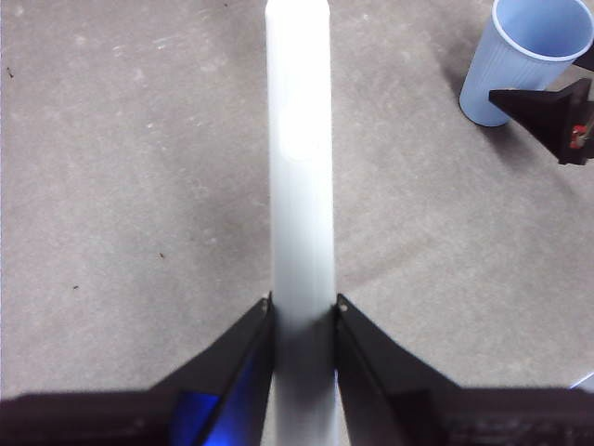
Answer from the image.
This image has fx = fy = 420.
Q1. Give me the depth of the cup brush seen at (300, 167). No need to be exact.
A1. approx. 12 centimeters

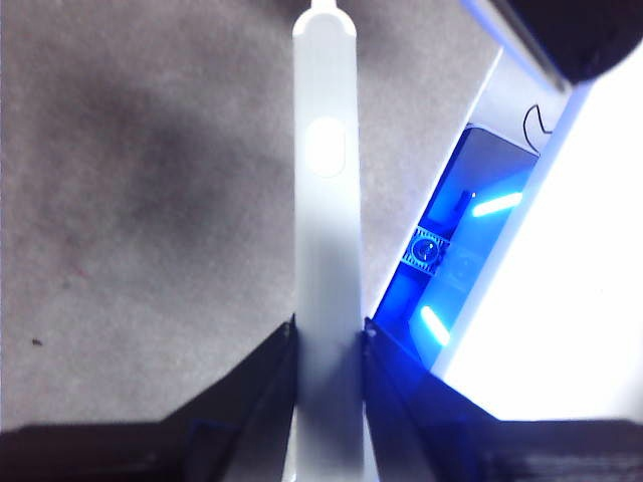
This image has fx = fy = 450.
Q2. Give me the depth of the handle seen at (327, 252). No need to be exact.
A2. approx. 12 centimeters

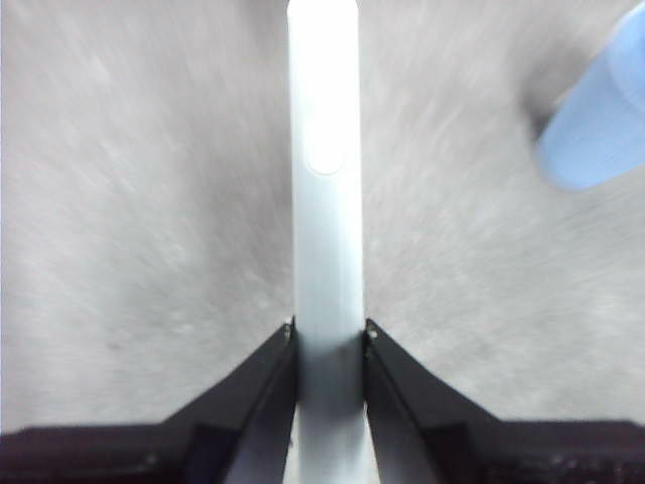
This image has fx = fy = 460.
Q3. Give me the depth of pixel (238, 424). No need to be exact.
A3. approx. 8 centimeters

